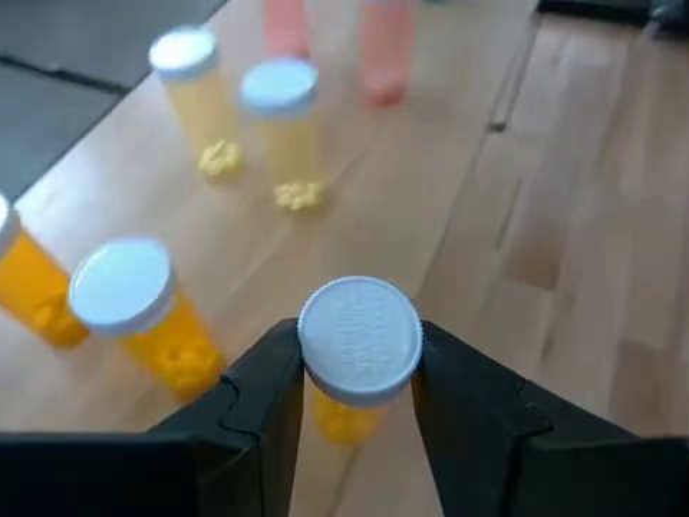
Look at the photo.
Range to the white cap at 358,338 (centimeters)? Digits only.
9.3
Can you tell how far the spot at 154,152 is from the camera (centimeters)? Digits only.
23.0
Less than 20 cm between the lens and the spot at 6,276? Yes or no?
yes
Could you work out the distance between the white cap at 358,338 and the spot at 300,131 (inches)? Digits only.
3.8
